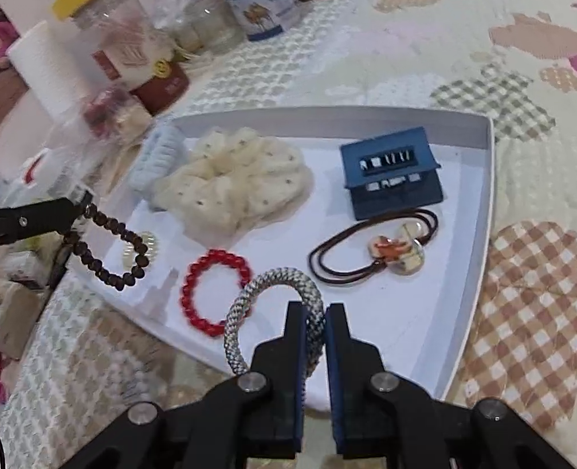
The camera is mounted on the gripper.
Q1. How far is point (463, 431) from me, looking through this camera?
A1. 60 millimeters.

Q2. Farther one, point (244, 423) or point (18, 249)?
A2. Point (18, 249).

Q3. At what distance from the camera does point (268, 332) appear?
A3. 217 millimeters.

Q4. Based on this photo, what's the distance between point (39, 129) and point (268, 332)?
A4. 501 millimeters.

